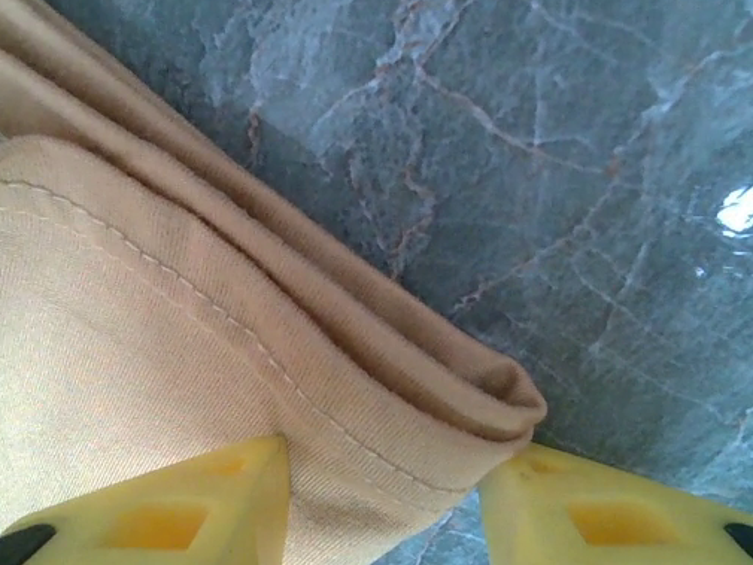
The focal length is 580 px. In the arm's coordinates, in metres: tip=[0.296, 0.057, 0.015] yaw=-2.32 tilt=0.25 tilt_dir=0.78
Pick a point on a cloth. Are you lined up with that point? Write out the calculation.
Cloth: pixel (120, 309)
Spot straight below the gripper: (385, 463)
Error right in the image ~ -0.034 m
Error up in the image ~ 0.031 m
Image right, in the arm's axes = (cos(yaw), sin(yaw)) = (cos(-2.32), sin(-2.32)) = (-0.681, -0.732)
Image up, in the arm's axes = (-sin(yaw), cos(yaw)) = (0.732, -0.681)
Move = error right * image right + error up * image up = -0.034 * (-0.681, -0.732) + 0.031 * (0.732, -0.681) = (0.046, 0.004) m
Goal = tip + move = (0.296, 0.057) + (0.046, 0.004) = (0.342, 0.061) m
Length of the move = sqrt(0.046**2 + 0.004**2) = 0.046 m
Lined up (within 0.02 m)? 0.046 >= 0.02, so no
